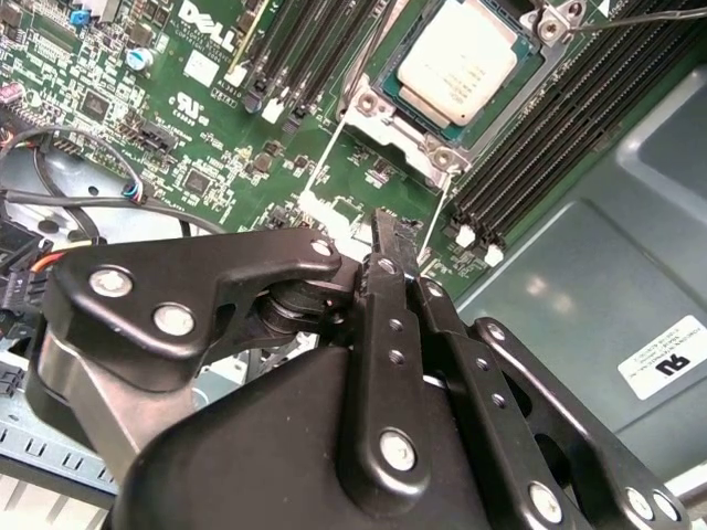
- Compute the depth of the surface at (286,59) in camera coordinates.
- Maybe 0.196 m.
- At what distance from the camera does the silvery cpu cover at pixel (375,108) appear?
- Looks like 0.207 m.
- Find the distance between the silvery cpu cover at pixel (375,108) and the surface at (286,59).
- Around 0.046 m.
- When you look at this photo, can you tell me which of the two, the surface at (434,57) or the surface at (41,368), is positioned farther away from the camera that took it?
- the surface at (434,57)
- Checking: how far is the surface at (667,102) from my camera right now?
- Somewhere near 0.206 m.
